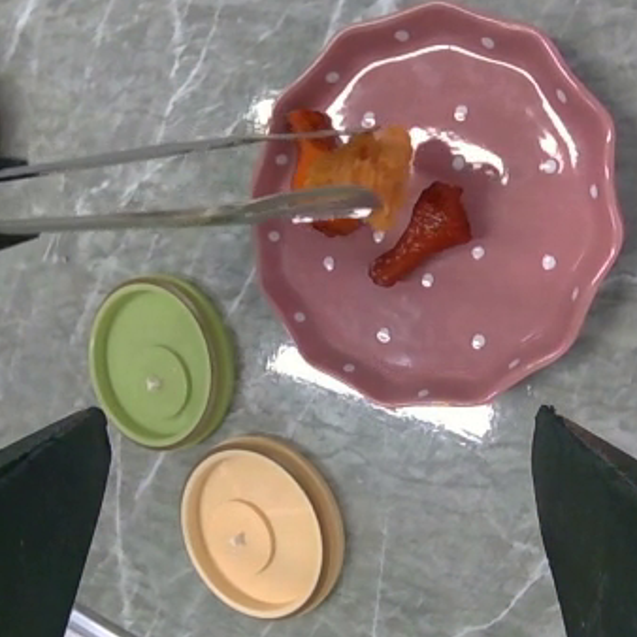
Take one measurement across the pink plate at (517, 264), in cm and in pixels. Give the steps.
Physical size ≈ 19.1 cm
Edge pixels: (440, 2), (440, 404)
Apparent size = 404 − 2 = 402 px
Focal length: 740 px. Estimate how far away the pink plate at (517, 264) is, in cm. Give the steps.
Depth = focal length × physical size / apparent size = 740 × 19.1 / 402 = 35.2 cm
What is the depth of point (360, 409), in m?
0.42
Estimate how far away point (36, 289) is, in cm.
53.9
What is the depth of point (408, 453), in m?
0.41
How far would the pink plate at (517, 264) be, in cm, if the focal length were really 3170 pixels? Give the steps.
Depth = focal length × physical size / apparent size = 3170 × 19.1 / 402 = 150.6 cm
